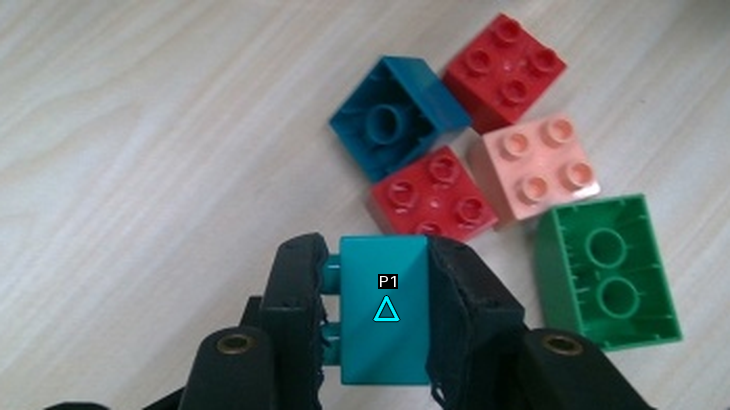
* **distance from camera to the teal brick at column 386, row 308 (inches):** 3.8
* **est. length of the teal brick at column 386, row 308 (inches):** 1.2
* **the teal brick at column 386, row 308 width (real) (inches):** 0.7
